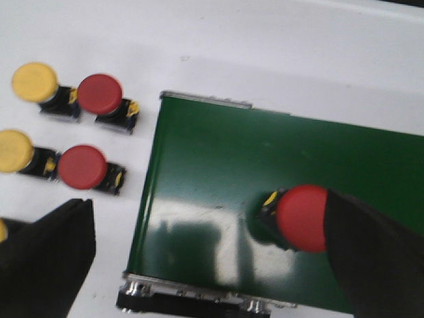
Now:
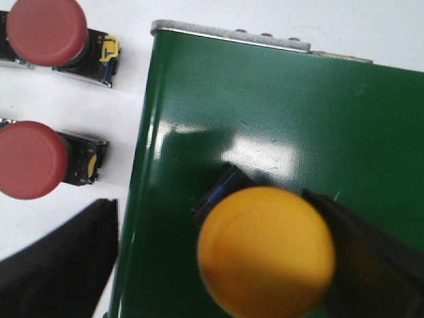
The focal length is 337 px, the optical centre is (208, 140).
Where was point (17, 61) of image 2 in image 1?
[71, 117]
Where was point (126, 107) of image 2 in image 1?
[140, 148]
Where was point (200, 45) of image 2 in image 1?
[188, 105]
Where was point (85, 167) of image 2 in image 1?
[113, 180]
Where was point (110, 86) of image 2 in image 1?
[130, 133]
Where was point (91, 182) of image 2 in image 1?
[116, 193]
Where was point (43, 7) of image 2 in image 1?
[100, 83]
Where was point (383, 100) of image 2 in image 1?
[295, 137]
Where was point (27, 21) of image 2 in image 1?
[90, 90]
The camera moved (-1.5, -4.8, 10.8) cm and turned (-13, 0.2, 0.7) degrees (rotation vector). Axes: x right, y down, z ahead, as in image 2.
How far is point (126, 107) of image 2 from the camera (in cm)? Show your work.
In image 1: (140, 148)
Lens distortion: small
Corrected for the turn = (140, 148) rotated by (13, -0.2, -0.7) degrees = (137, 71)
Shift in y = 71 - 107 = -36 px
Pixels from centre = 71 - 140 = -69 px
Depth = (focal length · move down - pixels from centre · move ahead) / shift = (337 · (-4.8) - (-69) · 10.8) / (-36) = (-1617.6 - (-745.2)) / (-36) = -872.4 / (-36) = 24.2 cm
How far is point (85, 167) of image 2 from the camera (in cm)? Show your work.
In image 1: (113, 180)
Lens distortion: small
Corrected for the turn = (113, 180) rotated by (13, -0.2, -0.7) degrees = (112, 104)
Shift in y = 104 - 167 = -63 px
Pixels from centre = 104 - 140 = -36 px
Depth = (focal length · move down - pixels from centre · move ahead) / shift = (337 · (-4.8) - (-36) · 10.8) / (-63) = (-1617.6 - (-388.8)) / (-63) = -1228.8 / (-63) = 19.5 cm
